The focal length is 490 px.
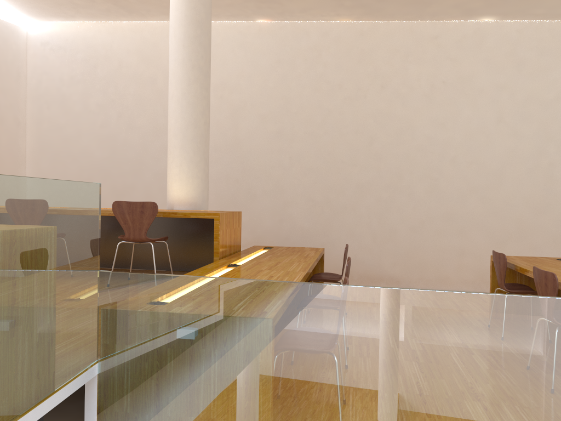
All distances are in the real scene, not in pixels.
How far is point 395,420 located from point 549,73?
559cm

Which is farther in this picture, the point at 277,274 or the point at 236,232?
the point at 236,232

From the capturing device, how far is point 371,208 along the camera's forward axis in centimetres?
629

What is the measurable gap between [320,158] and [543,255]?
3.01 meters

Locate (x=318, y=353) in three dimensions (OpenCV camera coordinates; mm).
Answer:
(144, 548, 1866)

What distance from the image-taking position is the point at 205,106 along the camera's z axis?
4.95m

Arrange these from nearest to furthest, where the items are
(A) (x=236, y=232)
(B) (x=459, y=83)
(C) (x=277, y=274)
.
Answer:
(C) (x=277, y=274) → (A) (x=236, y=232) → (B) (x=459, y=83)

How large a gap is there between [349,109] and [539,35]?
8.06 ft

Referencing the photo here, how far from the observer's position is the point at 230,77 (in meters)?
6.56

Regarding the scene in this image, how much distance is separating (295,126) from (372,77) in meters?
1.17

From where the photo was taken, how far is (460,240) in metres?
6.13

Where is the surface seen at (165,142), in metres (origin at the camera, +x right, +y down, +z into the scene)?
(-1.59, -0.94, 6.72)

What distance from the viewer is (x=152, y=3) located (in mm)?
6113

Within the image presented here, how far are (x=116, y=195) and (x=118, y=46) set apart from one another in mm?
2087

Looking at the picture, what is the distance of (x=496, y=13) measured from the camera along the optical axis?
5.83 m

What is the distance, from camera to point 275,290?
1.90 metres

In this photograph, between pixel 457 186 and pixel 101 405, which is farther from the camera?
pixel 457 186

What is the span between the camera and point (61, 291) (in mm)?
1790

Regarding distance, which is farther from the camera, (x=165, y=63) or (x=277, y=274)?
(x=165, y=63)

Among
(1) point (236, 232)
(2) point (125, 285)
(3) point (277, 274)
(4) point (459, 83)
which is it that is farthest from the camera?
(4) point (459, 83)

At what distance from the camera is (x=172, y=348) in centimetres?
201

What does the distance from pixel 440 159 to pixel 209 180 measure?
3042 mm

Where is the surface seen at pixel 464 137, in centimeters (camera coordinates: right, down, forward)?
(232, -91, 610)
